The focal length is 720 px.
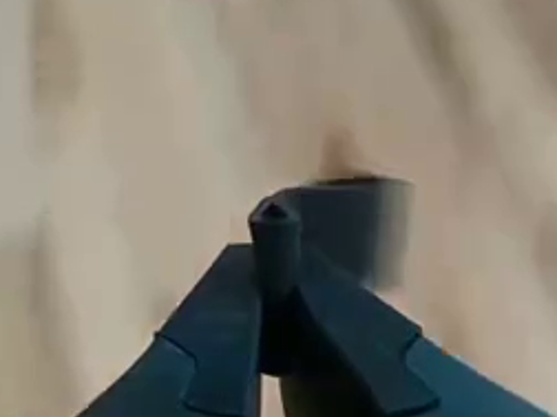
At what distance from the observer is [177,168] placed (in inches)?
14.80

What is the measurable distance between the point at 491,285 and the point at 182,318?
0.29 m

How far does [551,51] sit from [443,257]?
129mm

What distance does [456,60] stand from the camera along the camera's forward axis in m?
0.39

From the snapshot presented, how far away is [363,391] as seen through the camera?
0.07 metres

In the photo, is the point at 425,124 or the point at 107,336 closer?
the point at 107,336

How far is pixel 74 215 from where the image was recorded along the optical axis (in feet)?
1.21

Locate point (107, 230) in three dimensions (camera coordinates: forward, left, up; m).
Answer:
(0.366, 0.089, -0.011)

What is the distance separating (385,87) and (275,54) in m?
0.06

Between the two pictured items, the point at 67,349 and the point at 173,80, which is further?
the point at 173,80

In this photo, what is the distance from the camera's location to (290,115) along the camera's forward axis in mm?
383

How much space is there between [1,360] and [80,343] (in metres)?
0.04

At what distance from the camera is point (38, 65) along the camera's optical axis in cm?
40.0

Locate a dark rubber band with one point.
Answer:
(356, 228)

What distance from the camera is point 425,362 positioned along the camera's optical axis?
0.07 meters

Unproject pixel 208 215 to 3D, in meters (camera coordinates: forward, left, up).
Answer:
(0.367, 0.036, -0.003)

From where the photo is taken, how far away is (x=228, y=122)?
383 mm

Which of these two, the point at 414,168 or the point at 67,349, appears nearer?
the point at 67,349
